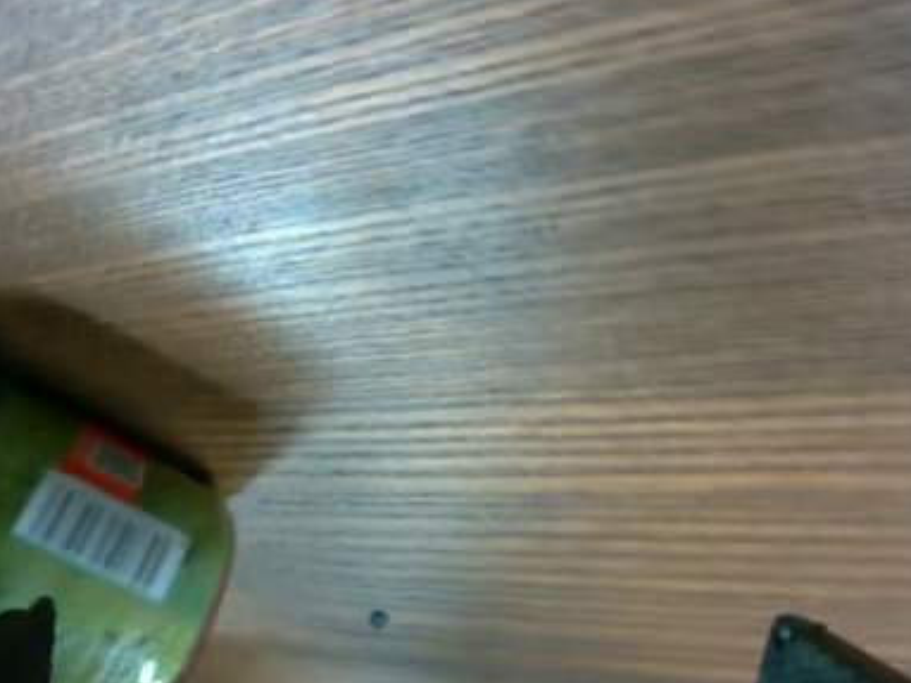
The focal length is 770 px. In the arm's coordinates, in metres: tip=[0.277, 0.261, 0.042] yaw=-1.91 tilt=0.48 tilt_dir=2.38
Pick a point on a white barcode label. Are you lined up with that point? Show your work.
White barcode label: at (105, 531)
Where the gripper would land: (472, 332)
Gap right in the picture ≈ -0.068 m
Gap up in the picture ≈ -0.046 m
Picture right, in the arm's axes = (cos(yaw), sin(yaw)) = (cos(-1.91), sin(-1.91)) = (-0.333, -0.943)
Picture up, in the arm's axes = (-sin(yaw), cos(yaw)) = (0.943, -0.333)
Move = gap right * picture right + gap up * picture up = -0.068 * (-0.333, -0.943) + (-0.046) * (0.943, -0.333) = (-0.021, 0.079) m
Goal = tip + move = (0.277, 0.261) + (-0.021, 0.079) = (0.256, 0.340) m
Distance to move = sqrt((-0.021)^2 + 0.079^2) = 0.082 m
Lined up (within 0.02 m)? 0.082 >= 0.02, so no
